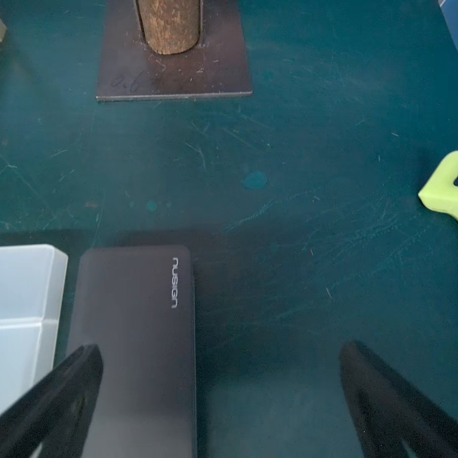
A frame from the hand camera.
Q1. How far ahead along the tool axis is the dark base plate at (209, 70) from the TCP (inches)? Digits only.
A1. 9.0

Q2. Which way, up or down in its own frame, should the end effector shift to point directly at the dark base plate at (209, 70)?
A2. up

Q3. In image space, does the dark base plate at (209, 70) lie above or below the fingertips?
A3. above

